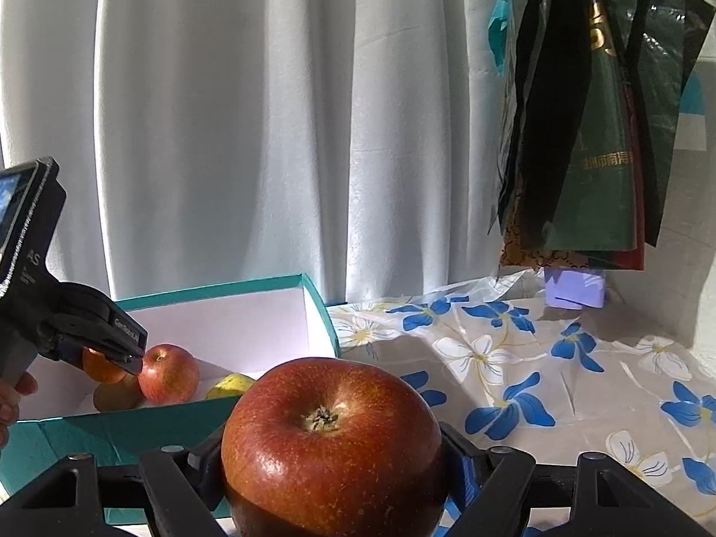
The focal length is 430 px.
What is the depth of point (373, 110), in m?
0.49
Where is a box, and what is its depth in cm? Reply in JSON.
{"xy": [249, 328], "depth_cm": 44.5}
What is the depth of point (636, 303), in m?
0.52
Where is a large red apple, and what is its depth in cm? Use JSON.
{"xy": [334, 451], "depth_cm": 9.0}
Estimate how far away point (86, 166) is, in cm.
46.8
